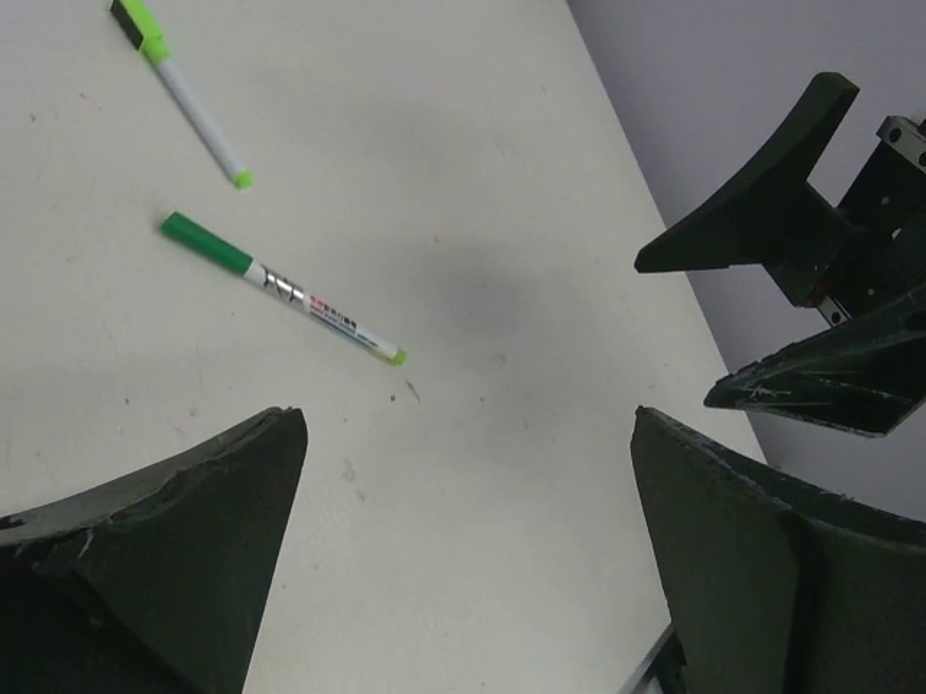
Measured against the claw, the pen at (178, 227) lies left.
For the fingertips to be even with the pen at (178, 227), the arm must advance 12.9 centimeters.
